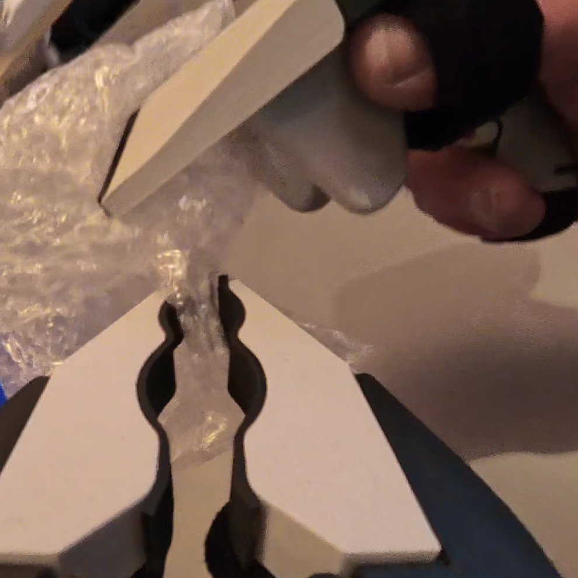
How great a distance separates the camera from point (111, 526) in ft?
0.197

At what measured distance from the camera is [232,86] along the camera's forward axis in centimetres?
10.4

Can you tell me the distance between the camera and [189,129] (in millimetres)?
105

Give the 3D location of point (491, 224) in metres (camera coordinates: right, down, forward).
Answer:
(0.060, -0.019, 0.164)

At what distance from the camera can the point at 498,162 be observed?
16.0cm

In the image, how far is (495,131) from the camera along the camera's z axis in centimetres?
15.7

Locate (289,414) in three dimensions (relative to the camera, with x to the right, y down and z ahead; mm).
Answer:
(-1, 23, 85)

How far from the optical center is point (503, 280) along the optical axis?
0.295 metres

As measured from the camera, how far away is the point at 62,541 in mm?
57

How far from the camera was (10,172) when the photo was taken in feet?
0.398

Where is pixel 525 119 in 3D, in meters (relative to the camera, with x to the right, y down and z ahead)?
(0.064, -0.047, 0.154)

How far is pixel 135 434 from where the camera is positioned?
7.5cm
